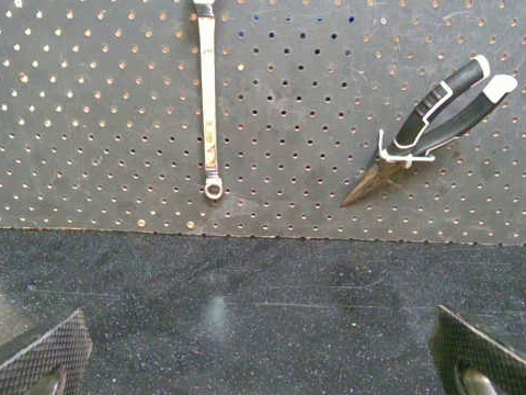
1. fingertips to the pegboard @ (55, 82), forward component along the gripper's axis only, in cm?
Approximately 25.1 cm
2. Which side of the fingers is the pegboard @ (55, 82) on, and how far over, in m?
Left 0.195 m
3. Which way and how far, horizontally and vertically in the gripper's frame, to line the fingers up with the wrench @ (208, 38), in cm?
Left 5.1 cm and up 6.1 cm
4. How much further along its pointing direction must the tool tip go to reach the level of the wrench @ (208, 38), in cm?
Approximately 24.6 cm
